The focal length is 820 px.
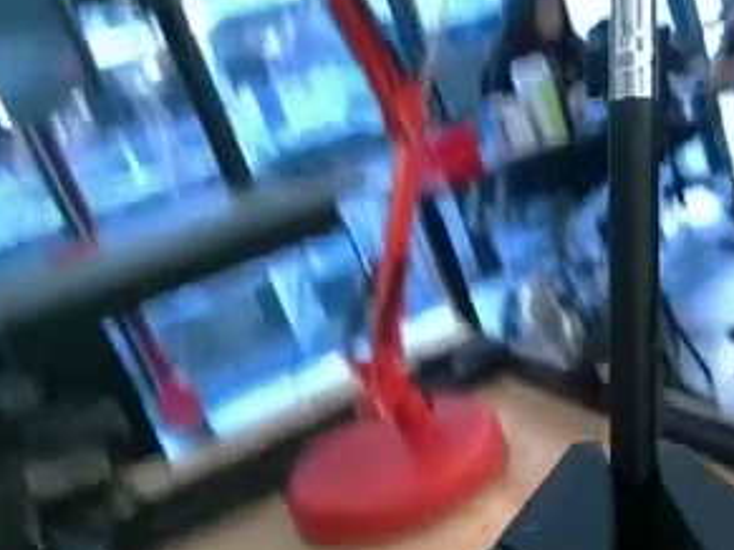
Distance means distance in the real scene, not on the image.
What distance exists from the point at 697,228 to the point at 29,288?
3.243 m

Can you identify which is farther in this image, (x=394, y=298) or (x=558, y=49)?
(x=558, y=49)

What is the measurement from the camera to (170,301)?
3.240 ft

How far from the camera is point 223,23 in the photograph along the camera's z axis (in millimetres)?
3561

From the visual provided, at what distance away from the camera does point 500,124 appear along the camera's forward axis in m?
2.255

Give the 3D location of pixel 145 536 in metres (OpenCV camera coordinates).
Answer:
(-0.144, 0.176, 0.582)

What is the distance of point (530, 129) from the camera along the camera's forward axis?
224.8cm

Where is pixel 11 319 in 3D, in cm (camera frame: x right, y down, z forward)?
(-34.8, 4.7, 92.1)

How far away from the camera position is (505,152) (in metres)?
2.258

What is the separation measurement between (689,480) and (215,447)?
0.629m

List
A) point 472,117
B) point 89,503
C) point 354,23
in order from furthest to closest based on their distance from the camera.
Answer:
point 472,117, point 354,23, point 89,503

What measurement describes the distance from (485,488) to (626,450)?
420 mm

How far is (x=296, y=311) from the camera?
11.532ft

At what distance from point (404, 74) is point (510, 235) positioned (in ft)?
8.190

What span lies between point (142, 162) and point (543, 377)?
124.40 inches

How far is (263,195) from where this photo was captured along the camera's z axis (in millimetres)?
1107

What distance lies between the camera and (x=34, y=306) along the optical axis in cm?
93.1

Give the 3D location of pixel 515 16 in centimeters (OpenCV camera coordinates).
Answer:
(47.6, -81.8, 261.1)

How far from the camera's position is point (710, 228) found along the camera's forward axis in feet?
11.596

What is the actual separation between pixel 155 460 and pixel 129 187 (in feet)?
9.033

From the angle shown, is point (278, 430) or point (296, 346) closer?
point (278, 430)

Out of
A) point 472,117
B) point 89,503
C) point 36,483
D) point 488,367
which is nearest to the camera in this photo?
point 36,483
